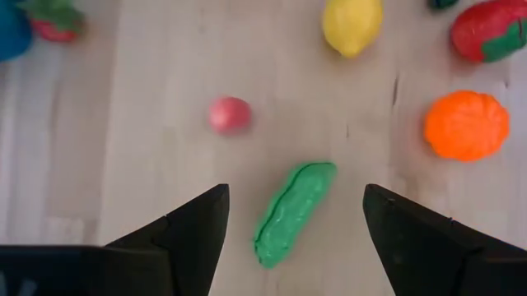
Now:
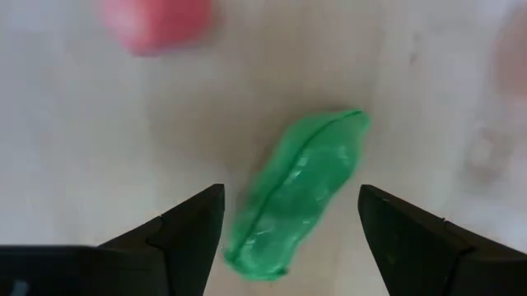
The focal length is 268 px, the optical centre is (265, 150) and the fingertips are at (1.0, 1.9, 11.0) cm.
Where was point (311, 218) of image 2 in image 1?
[302, 217]
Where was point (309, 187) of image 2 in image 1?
[301, 199]
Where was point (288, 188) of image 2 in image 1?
[289, 198]
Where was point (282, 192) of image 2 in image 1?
[285, 200]
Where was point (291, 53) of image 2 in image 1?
[287, 133]
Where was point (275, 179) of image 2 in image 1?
[281, 193]
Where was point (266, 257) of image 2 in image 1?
[277, 238]
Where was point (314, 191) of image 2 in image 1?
[304, 202]
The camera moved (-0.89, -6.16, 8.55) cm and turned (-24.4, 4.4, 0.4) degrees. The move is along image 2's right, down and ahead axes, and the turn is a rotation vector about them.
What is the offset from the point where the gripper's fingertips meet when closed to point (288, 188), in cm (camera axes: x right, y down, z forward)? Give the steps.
Same point in image 1: (289, 198)
Lens distortion: small
Without the rotation = (289, 198) rotated by (24.4, -4.4, -0.4) degrees = (268, 82)
Shift in y = 82 - 188 = -106 px
Pixels from centre = 82 - 150 = -68 px
Depth = (focal length * move down - pixels from centre * move ahead) / shift = (268 * (-6.16) - (-68) * 8.55) / (-106) = (-1650.88 - (-581.4)) / (-106) = -1069.48 / (-106) = 10.1 cm
Right of the camera = (x - centre x) * depth / focal length = (288 - 265) * 10.1 / 268 = 0.9 cm
Down from the camera = (y - centre y) * depth / focal length = (188 - 150) * 10.1 / 268 = 1.4 cm
Offset = (right, down, depth) - fingertips = (0.9, 1.4, 10.1) - (1.0, 1.9, 11.0) = (-0.1, -0.5, -0.9) cm
Between the fingers? yes
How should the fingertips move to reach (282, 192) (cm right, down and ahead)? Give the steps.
Same point in image 1: (285, 200)
Lens distortion: small
Without the rotation = (285, 200) rotated by (24.4, -4.4, -0.4) degrees = (264, 84)
Shift in y = 84 - 192 = -108 px
Pixels from centre = 84 - 150 = -66 px
Depth = (focal length * move down - pixels from centre * move ahead) / shift = (268 * (-6.16) - (-66) * 8.55) / (-108) = (-1650.88 - (-564.3)) / (-108) = -1086.58 / (-108) = 10.1 cm
Right of the camera = (x - centre x) * depth / focal length = (282 - 265) * 10.1 / 268 = 0.6 cm
Down from the camera = (y - centre y) * depth / focal length = (192 - 150) * 10.1 / 268 = 1.6 cm
Offset = (right, down, depth) - fingertips = (0.6, 1.6, 10.1) - (1.0, 1.9, 11.0) = (-0.4, -0.3, -0.9) cm
Between the fingers? yes
